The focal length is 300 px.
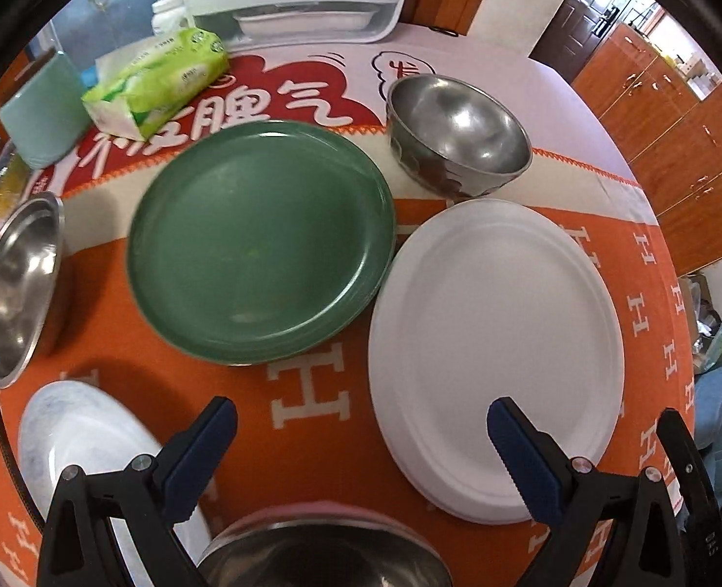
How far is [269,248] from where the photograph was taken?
0.18 m

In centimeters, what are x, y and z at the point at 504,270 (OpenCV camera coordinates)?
(10.5, -1.8, 20.3)

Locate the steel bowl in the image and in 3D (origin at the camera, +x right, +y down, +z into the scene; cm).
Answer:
(326, 570), at (-1.3, 10.1, 7.5)

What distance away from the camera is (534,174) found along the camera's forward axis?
251mm

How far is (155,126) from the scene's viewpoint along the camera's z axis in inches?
7.84

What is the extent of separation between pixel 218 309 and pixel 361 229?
9.9cm

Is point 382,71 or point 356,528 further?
point 382,71

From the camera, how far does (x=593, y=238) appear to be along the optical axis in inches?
9.51

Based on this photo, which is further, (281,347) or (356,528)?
(281,347)

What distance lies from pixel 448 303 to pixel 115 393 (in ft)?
0.76

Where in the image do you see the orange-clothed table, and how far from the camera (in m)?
(308, 452), 0.151 m

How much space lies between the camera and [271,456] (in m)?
0.15

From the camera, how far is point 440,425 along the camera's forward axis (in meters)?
0.16

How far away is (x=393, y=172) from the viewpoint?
219mm

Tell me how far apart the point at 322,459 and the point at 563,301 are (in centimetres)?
21.6

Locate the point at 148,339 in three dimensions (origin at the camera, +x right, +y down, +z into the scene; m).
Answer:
(-0.135, 0.026, 0.155)

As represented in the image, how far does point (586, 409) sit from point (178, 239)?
1.088ft

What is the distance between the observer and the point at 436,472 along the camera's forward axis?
14.5cm

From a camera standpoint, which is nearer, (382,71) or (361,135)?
(361,135)
